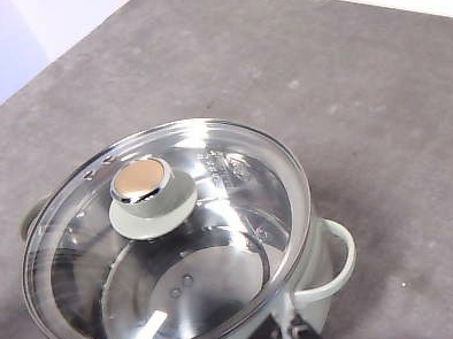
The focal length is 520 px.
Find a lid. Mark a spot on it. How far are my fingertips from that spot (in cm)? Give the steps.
Where the fingertips would meet: pixel (284, 324), depth ≈ 13.4 cm
Lid: pixel (118, 300), depth ≈ 43.7 cm
Forward = object depth - fingertip depth = 43.7 - 13.4 = 30.3 cm
Right of the fingertips ≈ -14.0 cm
Down from the fingertips ≈ 3.8 cm
Distance = sqrt(forward^2 + right^2 + down^2) = sqrt(30.3^2 + (-14.0)^2 + 3.8^2) = 33.6 cm
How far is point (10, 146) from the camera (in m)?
0.70
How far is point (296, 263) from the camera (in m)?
0.34
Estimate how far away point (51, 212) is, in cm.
40.2
